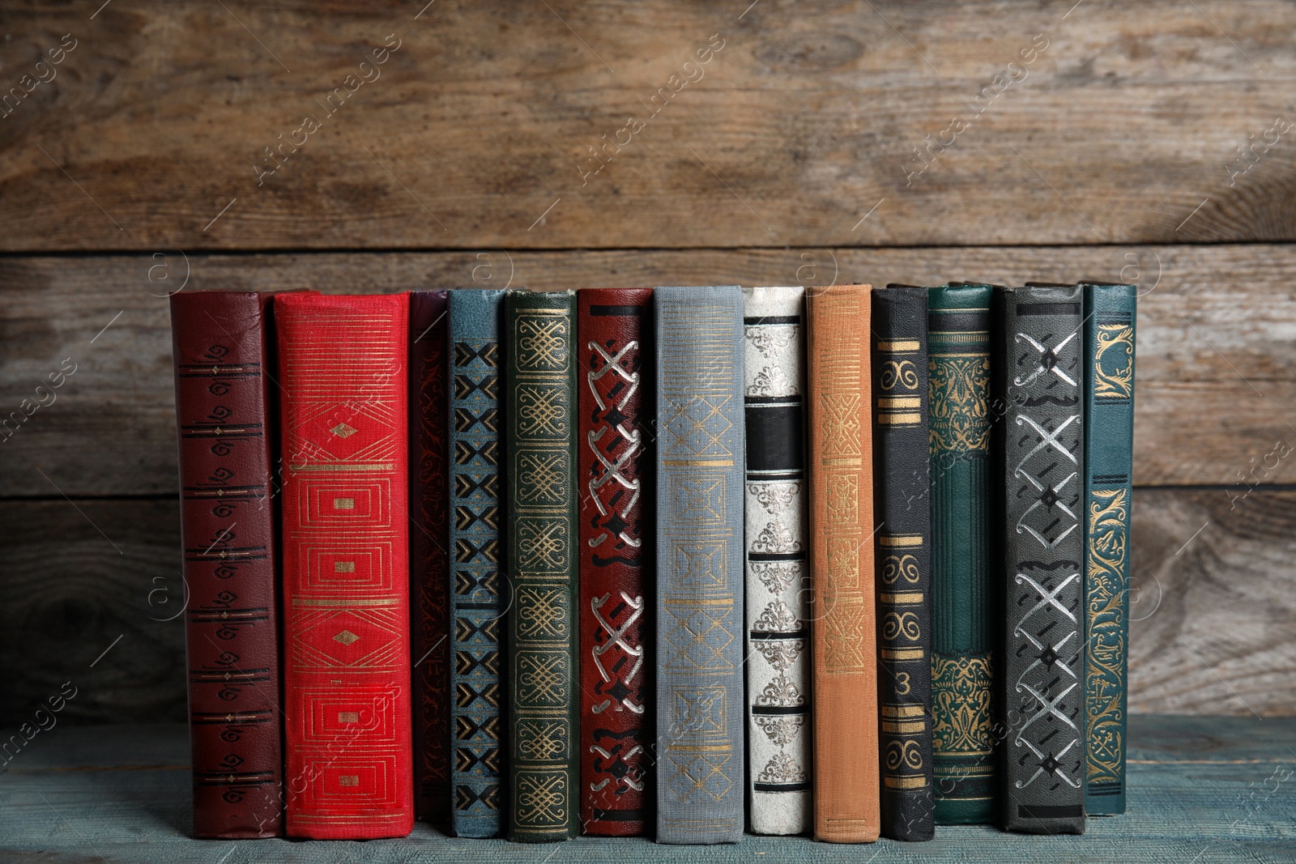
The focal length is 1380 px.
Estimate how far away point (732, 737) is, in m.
0.525
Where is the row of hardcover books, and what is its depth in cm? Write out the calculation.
Position in the image: (658, 563)
Edges: (185, 563), (1124, 556)
Size in the image = √((1124 − 185)² + (563 − 556)²) = 939 px
Physical size ≈ 35.6 cm
Distance from the camera = focal length × physical size / size in the image = 1380 × 35.6 / 939 = 52.3 cm
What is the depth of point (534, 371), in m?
0.517
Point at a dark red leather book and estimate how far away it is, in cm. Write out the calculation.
Position in the image: (230, 559)
Edges: (218, 291), (237, 836)
Size in the image = √((237 − 218)² + (836 − 291)²) = 545 px
Physical size ≈ 20.5 cm
Distance from the camera = focal length × physical size / size in the image = 1380 × 20.5 / 545 = 51.9 cm
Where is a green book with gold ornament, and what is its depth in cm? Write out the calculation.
Position in the image: (542, 566)
Edges: (538, 294), (542, 838)
Size in the image = √((542 − 538)² + (838 − 294)²) = 544 px
Physical size ≈ 20.5 cm
Distance from the camera = focal length × physical size / size in the image = 1380 × 20.5 / 544 = 52.0 cm
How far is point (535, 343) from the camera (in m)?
0.517
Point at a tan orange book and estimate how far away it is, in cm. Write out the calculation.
Position in the image: (841, 569)
Edges: (837, 285), (849, 841)
Size in the image = √((849 − 837)² + (841 − 285)²) = 556 px
Physical size ≈ 20.9 cm
Distance from the camera = focal length × physical size / size in the image = 1380 × 20.9 / 556 = 51.9 cm
